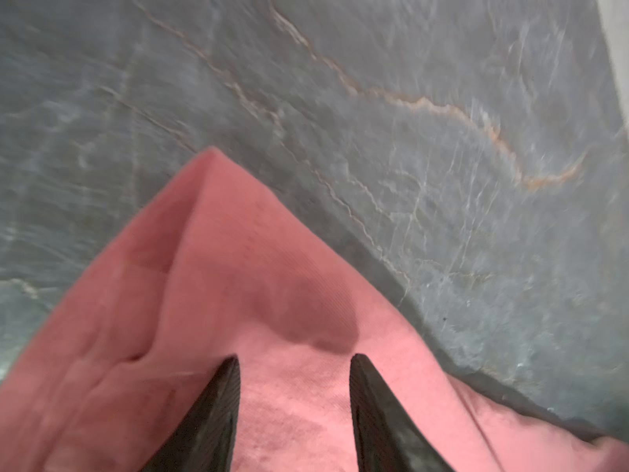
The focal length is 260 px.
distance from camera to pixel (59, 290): 68 mm
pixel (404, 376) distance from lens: 126 mm
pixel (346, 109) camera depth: 101 mm
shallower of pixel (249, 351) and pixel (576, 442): pixel (249, 351)
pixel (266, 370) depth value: 101 mm
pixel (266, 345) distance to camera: 98 mm
